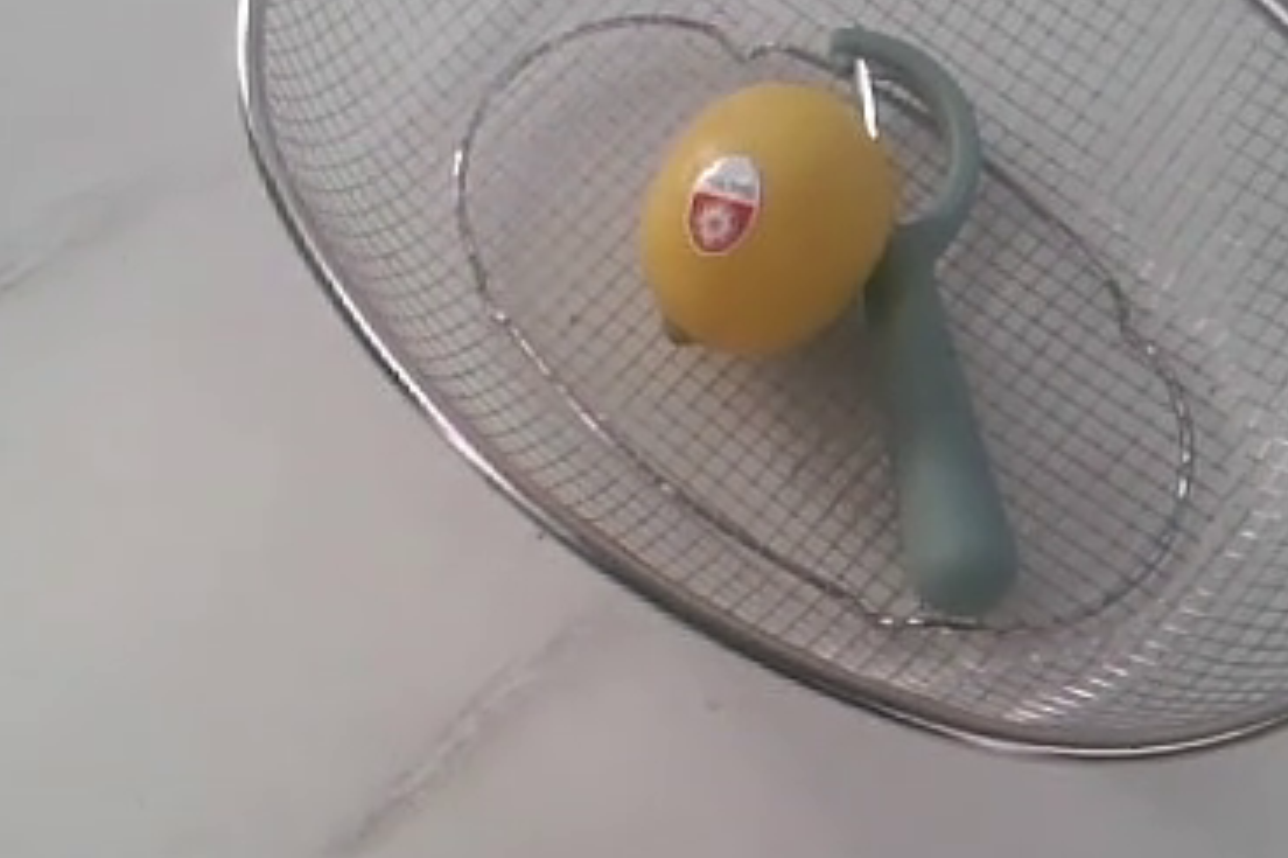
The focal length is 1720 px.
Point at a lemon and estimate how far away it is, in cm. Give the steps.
Location: (771, 204)
Edges: (705, 342), (830, 92)
Apparent size = sqrt((830 - 705)^2 + (342 - 92)^2) = 280 px
Actual size: about 6.4 cm
Distance = focal length * actual size / apparent size = 1720 * 6.4 / 280 = 39.3 cm
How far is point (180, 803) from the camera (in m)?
0.41
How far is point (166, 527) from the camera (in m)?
0.44
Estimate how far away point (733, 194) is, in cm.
39.7
